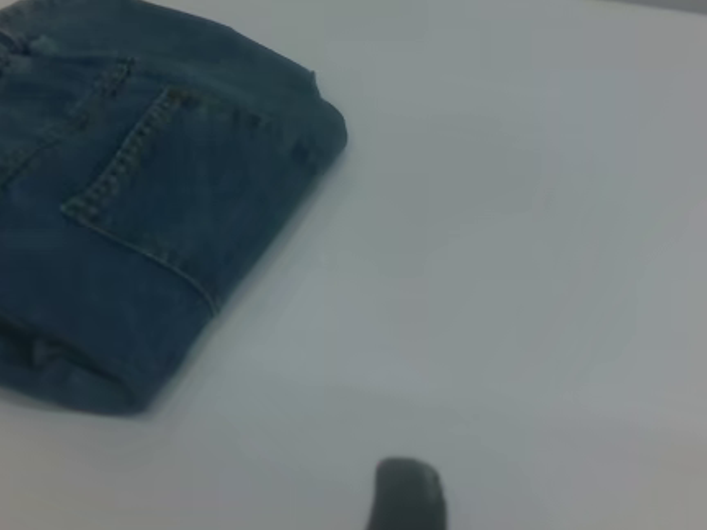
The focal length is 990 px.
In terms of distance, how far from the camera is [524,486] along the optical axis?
48.3cm

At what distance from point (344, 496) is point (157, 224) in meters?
0.173

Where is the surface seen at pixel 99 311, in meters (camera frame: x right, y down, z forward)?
(-0.126, 0.023, 0.488)

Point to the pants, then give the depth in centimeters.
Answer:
(81, 187), 54.0 centimeters

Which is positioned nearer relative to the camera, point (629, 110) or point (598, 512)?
point (598, 512)

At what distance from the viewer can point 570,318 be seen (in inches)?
21.69

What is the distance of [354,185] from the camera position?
602 millimetres

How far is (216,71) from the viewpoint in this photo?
617 millimetres

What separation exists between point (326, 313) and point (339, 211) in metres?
0.077

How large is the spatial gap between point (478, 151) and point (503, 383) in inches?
6.85

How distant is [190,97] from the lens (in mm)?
585

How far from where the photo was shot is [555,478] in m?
0.487

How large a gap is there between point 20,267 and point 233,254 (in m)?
0.108

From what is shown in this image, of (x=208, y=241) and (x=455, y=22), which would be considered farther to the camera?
(x=455, y=22)

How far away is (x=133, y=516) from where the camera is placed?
453mm

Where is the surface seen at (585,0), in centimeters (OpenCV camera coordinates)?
(16.9, -19.4, 74.2)

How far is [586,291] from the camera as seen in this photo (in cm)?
56.4

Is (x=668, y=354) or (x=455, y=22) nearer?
(x=668, y=354)
